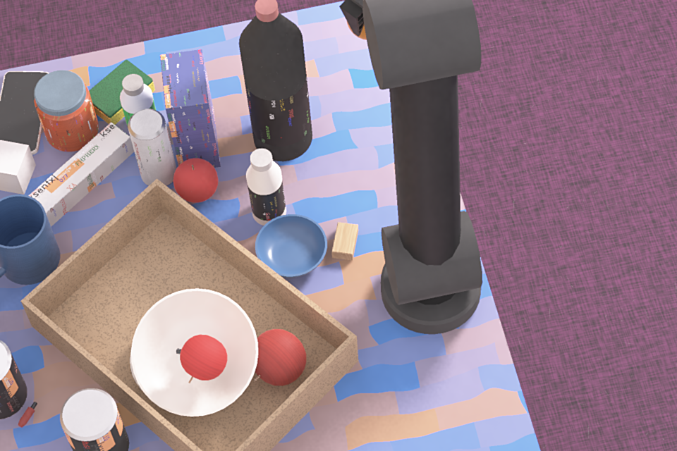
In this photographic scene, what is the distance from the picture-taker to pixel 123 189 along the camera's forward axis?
7.917ft

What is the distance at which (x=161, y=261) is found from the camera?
7.692 ft

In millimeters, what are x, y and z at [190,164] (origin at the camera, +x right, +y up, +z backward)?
(-212, 87, -2361)

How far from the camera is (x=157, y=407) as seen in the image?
2.228m

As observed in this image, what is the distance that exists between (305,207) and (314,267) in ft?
0.392

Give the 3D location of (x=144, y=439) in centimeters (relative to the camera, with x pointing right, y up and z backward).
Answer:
(-26.0, -28.7, -220.8)

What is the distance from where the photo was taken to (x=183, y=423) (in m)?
2.214

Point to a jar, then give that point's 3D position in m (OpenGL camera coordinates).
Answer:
(65, 110), at (-0.390, 0.164, -2.363)

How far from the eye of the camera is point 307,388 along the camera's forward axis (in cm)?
216.1

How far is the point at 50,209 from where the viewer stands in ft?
7.730

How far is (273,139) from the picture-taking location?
2.379 metres

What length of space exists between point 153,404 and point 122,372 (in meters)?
0.066

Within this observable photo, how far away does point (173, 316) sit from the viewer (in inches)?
87.72

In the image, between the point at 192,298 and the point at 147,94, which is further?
the point at 147,94

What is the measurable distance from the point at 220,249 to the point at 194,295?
0.412ft

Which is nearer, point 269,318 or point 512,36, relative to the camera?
point 269,318

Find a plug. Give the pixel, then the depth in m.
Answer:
(27, 415), 2.222 m

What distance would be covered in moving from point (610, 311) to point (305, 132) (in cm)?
94.8

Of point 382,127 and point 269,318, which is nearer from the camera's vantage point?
point 269,318
